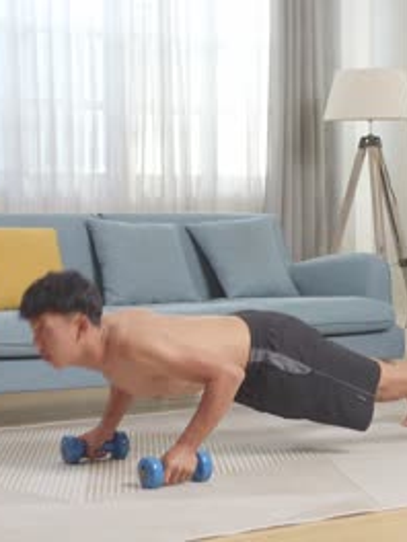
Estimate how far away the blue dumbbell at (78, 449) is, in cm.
345.9
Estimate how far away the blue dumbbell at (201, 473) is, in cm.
307.8
